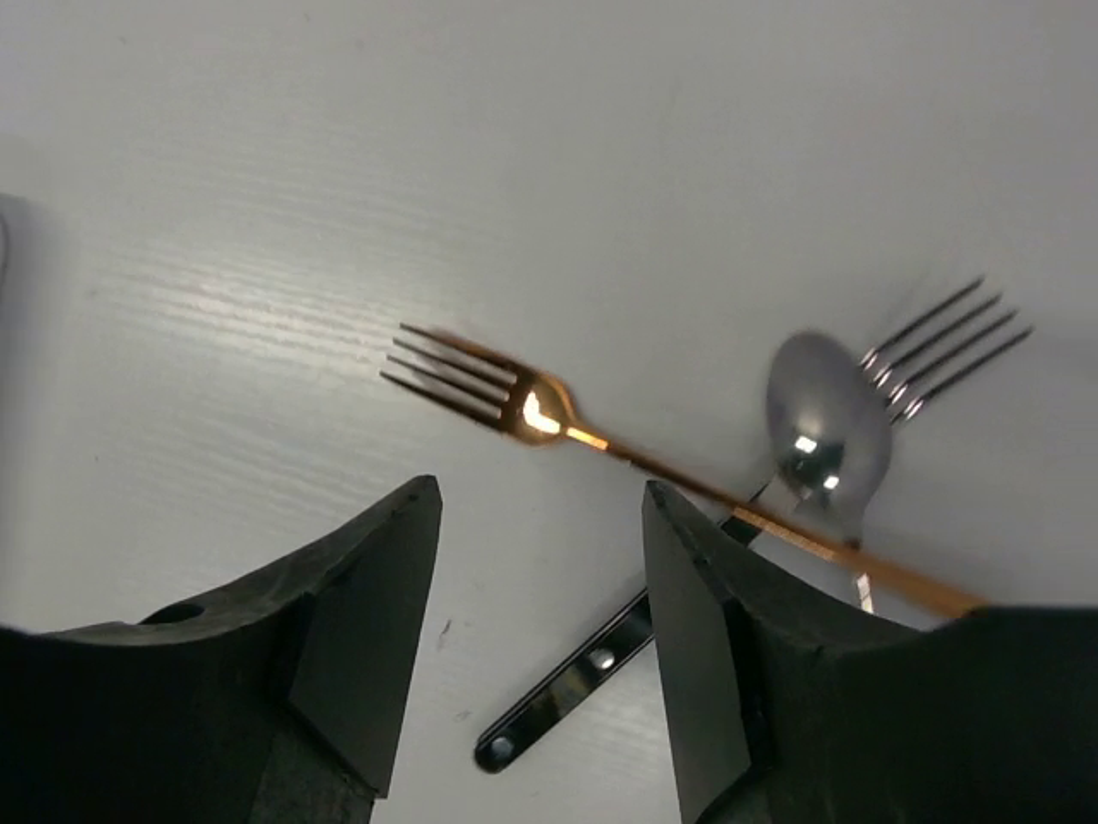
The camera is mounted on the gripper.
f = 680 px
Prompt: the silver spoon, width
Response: about 46 millimetres

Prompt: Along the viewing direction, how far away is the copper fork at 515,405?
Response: about 218 millimetres

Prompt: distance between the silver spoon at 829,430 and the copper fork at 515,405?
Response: about 99 millimetres

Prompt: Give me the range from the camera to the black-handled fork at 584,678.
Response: about 217 millimetres

